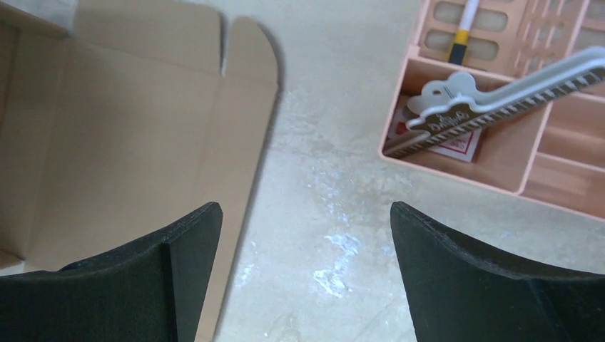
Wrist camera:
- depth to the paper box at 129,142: 31.8 cm.
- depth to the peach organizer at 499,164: 20.6 cm.
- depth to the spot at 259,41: 29.0 cm.
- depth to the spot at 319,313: 29.0 cm.
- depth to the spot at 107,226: 32.7 cm.
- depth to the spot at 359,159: 27.7 cm.
